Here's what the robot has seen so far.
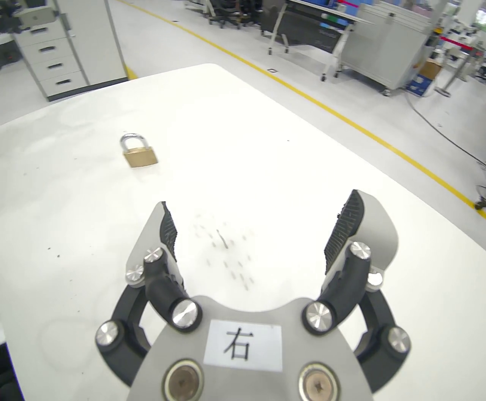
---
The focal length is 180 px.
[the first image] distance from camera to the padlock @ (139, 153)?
It's roughly 29.2 cm from the lens.
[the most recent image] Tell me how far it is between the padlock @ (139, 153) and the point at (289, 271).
Somewhere around 28.7 cm.
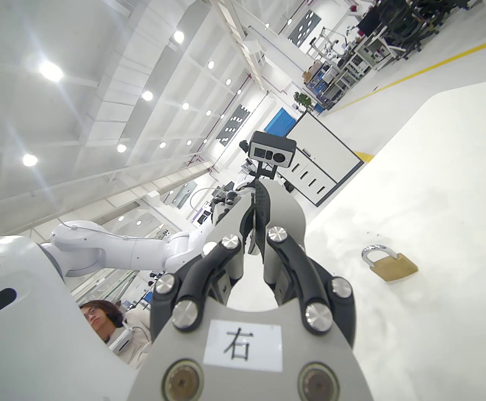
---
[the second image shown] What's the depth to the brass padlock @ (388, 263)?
Maybe 21.8 cm.
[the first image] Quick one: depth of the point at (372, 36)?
Estimated at 216.0 cm.
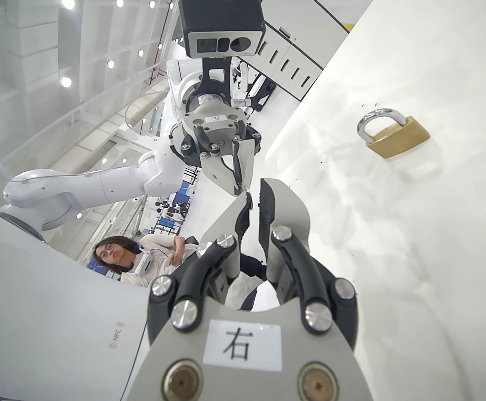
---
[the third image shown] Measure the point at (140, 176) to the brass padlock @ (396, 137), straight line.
The distance is about 45.4 cm.
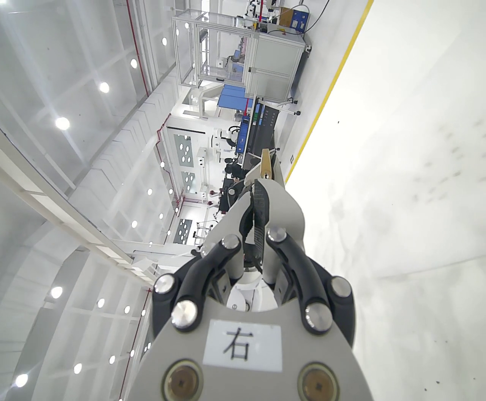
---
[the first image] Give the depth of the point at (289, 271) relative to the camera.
Estimated at 22.5 cm.
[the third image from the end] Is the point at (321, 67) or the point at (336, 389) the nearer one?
The point at (336, 389) is closer.
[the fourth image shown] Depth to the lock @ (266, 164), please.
That's 20.5 cm.
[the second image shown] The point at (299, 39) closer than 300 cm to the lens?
No
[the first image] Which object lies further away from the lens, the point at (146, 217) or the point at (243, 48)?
The point at (243, 48) sits farther back.
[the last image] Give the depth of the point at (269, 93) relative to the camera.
305.1 cm, roughly.
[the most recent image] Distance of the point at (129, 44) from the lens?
The point at (129, 44) sits about 370.9 cm away.
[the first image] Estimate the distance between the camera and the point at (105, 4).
Somewhere near 129.7 cm.
